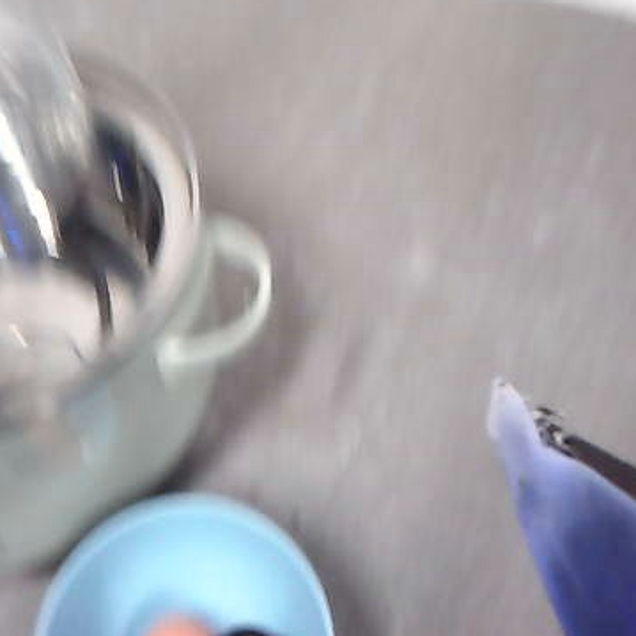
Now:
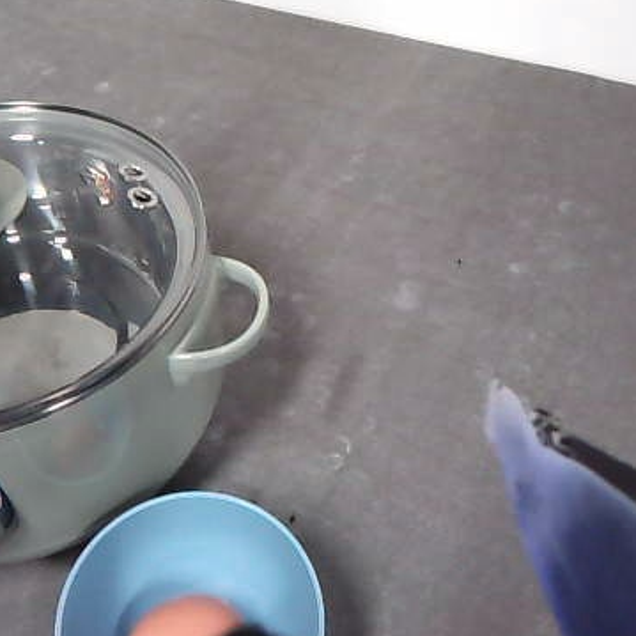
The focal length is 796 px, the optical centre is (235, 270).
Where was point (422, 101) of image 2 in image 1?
[437, 34]
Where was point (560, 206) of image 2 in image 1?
[590, 155]
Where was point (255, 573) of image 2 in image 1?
[256, 586]
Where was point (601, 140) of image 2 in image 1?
[634, 79]
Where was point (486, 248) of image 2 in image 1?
[508, 205]
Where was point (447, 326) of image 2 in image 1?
[465, 295]
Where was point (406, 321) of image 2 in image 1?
[420, 289]
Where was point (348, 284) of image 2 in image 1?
[355, 246]
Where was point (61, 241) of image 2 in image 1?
[34, 206]
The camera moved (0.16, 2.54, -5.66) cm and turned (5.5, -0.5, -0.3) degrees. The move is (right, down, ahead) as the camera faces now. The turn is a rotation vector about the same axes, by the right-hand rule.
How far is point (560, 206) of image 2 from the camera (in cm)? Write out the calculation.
In image 1: (590, 155)
Lens distortion: small
Without the rotation = (590, 155) rotated by (-5.5, 0.5, 0.3) degrees = (595, 234)
Parallax in x = 595 - 560 = 35 px
Pixels from centre = 595 - 235 = 360 px
Depth = (focal length * move right - pixels from centre * move ahead) / parallax = (796 * 0.16 - 360 * (-5.66)) / 35 = (127.36 - (-2037.6)) / 35 = 2164.96 / 35 = 61.9 cm
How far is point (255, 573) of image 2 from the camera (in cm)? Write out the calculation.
In image 1: (256, 586)
Lens distortion: small
Without the rotation = (256, 586) rotated by (-5.5, 0.5, 0.3) degrees = (262, 678)
Parallax in y = 678 - 573 = 105 px
Pixels from centre = 678 - 270 = 408 px
Depth = (focal length * move down - pixels from centre * move ahead) / parallax = (796 * 2.54 - 408 * (-5.66)) / 105 = (2021.84 - (-2309.28)) / 105 = 4331.12 / 105 = 41.2 cm
